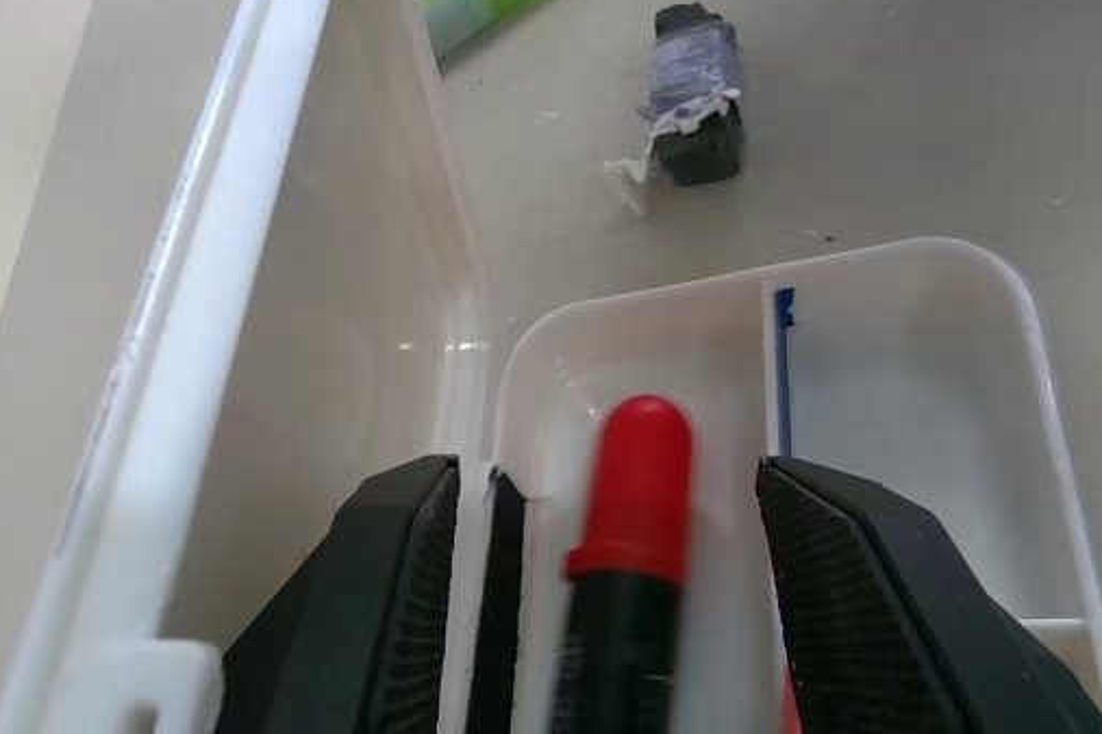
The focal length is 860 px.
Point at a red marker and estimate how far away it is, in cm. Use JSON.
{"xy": [607, 641], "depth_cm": 14.3}
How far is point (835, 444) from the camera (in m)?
0.152
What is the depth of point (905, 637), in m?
0.064
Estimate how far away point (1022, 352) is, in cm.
14.2
